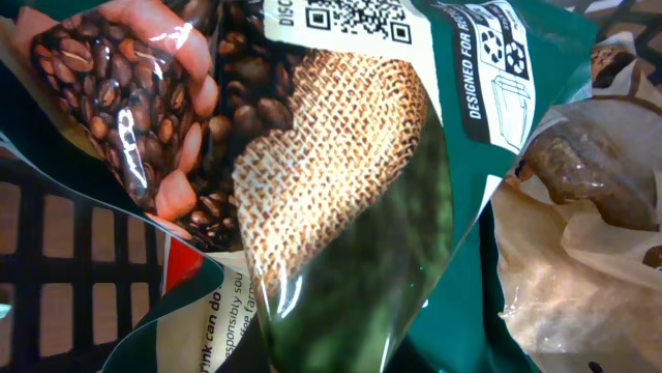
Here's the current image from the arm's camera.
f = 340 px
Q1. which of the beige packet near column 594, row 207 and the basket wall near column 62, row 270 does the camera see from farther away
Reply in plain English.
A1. Looks like the beige packet.

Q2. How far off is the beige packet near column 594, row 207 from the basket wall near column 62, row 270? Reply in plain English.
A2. Straight line: 30.7 centimeters.

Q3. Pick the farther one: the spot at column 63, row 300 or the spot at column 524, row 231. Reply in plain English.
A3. The spot at column 524, row 231 is further.

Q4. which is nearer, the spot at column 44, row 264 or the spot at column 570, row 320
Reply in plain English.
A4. The spot at column 44, row 264, it seems.

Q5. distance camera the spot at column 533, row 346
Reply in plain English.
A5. About 21.4 centimeters from the camera.

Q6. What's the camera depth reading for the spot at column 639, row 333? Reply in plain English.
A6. Roughly 22.1 centimeters from the viewpoint.

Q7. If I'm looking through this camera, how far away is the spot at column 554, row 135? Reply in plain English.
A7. Maybe 24.8 centimeters.

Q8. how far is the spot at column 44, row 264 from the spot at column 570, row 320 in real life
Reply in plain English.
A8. Close to 28.8 centimeters.

